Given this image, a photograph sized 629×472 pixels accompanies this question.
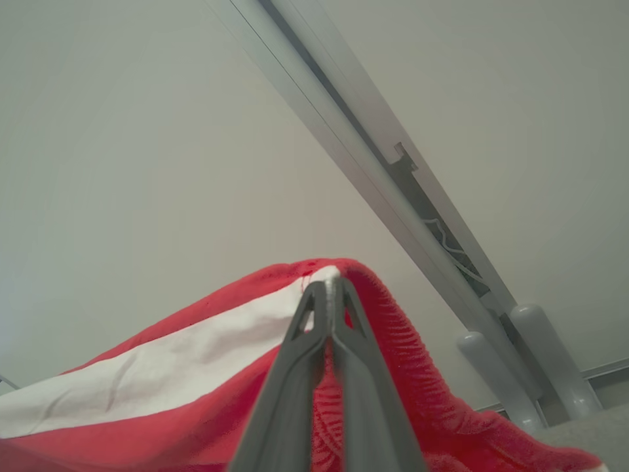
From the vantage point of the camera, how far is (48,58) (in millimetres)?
366

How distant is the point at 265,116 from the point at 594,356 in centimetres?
49.8

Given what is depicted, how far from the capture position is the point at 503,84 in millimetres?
283

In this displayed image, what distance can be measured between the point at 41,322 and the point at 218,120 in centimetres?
59.4

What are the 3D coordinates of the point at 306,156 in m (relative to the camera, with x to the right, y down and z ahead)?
(-0.009, -0.083, 0.350)

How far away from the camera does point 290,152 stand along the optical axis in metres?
0.352

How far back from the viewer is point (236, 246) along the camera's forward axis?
428 mm

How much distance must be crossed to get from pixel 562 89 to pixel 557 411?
398mm

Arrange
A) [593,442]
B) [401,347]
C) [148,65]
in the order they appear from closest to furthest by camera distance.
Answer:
[401,347]
[593,442]
[148,65]

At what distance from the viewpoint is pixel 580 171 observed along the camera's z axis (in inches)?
11.78

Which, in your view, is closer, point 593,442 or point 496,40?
point 593,442

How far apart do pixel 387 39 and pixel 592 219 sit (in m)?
0.269

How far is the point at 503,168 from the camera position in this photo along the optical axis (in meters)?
0.316

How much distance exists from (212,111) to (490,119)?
0.273 m

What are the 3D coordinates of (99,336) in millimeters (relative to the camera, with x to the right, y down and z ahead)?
(-407, 190, 605)

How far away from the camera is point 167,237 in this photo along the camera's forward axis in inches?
17.62

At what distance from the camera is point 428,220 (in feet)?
1.160

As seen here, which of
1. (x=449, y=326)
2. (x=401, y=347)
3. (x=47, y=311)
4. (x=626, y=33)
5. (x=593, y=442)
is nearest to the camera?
(x=401, y=347)

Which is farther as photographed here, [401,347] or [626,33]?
[626,33]

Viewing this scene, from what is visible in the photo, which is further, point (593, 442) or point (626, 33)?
point (626, 33)

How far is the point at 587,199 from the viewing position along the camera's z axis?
30.9 centimetres

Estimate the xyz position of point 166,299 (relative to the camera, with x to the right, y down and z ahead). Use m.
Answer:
(-0.234, 0.100, 0.510)

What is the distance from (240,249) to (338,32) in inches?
10.41
